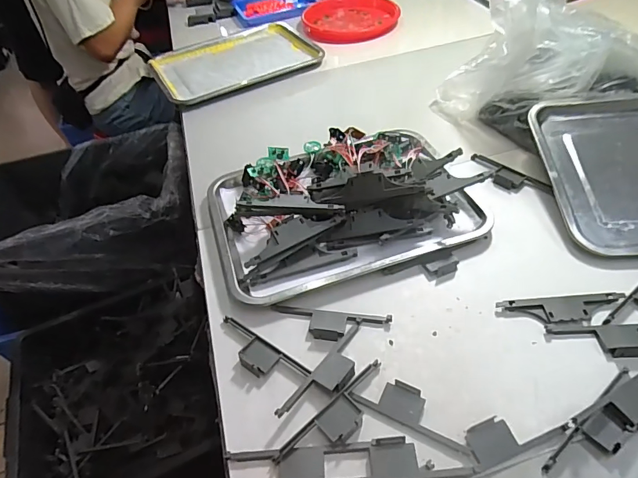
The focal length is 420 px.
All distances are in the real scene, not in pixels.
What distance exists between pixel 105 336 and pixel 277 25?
0.873 metres

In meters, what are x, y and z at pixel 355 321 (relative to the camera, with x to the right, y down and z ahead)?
(0.041, 0.093, 0.478)

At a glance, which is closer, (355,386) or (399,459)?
(399,459)

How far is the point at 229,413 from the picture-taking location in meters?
0.421

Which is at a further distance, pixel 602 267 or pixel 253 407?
pixel 602 267

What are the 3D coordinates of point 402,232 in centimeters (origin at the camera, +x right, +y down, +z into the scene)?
(11.0, -0.8, 55.6)

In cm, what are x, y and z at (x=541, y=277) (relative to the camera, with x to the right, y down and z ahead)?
(26.5, 4.6, 50.6)

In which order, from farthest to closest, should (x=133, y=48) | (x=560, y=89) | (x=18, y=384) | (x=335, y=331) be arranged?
(x=133, y=48) → (x=18, y=384) → (x=560, y=89) → (x=335, y=331)

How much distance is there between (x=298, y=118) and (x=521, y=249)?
47.1 cm

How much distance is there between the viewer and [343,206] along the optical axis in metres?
0.538

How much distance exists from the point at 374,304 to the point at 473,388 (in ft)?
0.452

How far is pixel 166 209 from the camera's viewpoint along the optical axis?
0.974 m

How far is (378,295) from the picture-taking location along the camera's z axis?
509mm

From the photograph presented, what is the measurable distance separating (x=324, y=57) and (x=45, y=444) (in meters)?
0.962

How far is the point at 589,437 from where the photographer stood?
373 mm

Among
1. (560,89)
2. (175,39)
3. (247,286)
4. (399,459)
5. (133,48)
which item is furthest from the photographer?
(133,48)

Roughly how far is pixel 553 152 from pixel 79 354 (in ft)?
3.360

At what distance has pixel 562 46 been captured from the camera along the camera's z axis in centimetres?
62.3

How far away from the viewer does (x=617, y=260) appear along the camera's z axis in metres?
0.510

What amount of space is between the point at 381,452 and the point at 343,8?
43.05 inches

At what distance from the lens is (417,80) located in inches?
33.46

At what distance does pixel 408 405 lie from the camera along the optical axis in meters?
0.407

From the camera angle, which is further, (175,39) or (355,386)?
(175,39)
